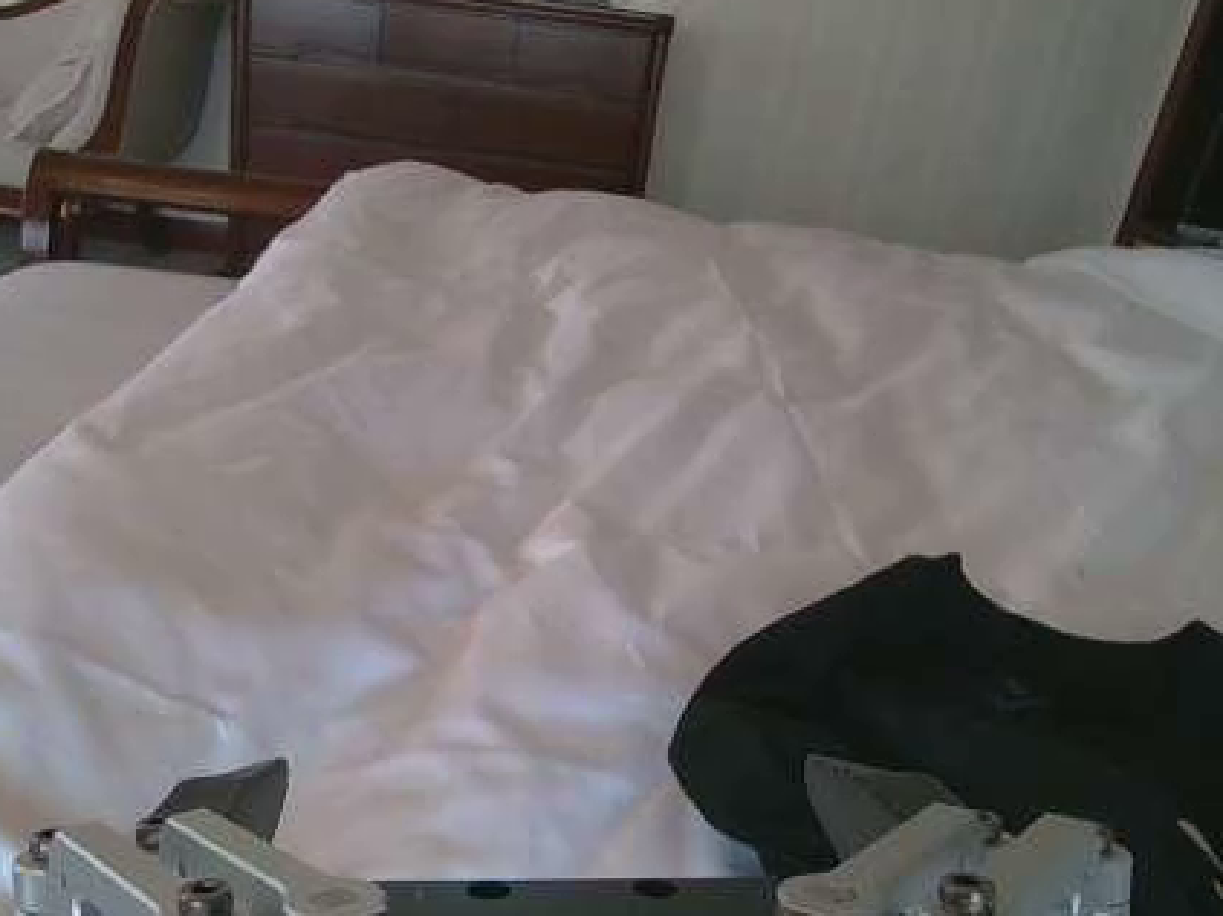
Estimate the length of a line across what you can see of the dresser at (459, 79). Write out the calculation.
Actual span ≈ 111.8 cm
Edge pixels: (235, 71), (659, 87)
Apparent span = √((659 - 235)² + (87 - 71)²) = 424 px
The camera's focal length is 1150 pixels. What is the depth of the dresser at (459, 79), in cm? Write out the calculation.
Depth = focal length × actual span / apparent span = 1150 × 111.8 / 424 = 303.2 cm
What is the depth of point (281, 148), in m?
3.074
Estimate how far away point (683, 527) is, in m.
0.669
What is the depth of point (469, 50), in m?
2.960
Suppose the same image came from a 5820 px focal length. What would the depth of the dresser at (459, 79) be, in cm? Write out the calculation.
Depth = focal length × actual span / apparent span = 5820 × 111.8 / 424 = 1534.6 cm
